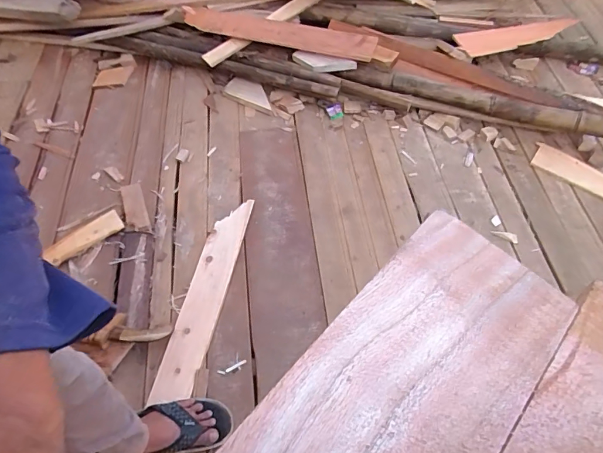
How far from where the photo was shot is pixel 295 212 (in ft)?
4.134

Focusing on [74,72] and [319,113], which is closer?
[319,113]

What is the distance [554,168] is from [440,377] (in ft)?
4.370

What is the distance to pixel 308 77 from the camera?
1468 mm

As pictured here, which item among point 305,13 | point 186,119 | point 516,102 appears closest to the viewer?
point 516,102

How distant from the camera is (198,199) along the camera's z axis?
1328mm

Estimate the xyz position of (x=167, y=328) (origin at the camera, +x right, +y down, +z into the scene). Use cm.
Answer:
(-32.5, 24.9, 103.8)

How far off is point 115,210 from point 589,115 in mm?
1523

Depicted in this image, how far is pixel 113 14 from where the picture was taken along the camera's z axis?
1.738 m

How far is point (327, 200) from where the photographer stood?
4.127 feet

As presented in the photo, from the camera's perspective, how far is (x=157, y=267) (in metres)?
1.182

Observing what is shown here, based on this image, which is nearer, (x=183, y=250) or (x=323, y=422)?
(x=323, y=422)

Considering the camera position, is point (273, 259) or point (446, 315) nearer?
point (446, 315)

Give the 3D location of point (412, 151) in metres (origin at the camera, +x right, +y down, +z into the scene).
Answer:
(0.386, -0.260, 1.409)

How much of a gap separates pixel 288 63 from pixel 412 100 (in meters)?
0.464

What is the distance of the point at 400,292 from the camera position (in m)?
0.286

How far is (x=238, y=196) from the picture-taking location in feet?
4.378

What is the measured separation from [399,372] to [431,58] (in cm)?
151.5

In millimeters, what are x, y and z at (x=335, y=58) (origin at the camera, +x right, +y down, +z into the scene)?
(123, -596, 1471)

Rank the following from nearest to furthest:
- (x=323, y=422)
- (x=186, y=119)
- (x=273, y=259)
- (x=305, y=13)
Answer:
1. (x=323, y=422)
2. (x=273, y=259)
3. (x=186, y=119)
4. (x=305, y=13)

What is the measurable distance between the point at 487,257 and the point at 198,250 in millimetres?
1012

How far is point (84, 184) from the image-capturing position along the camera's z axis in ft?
4.477

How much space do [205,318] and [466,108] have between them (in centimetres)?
107.5
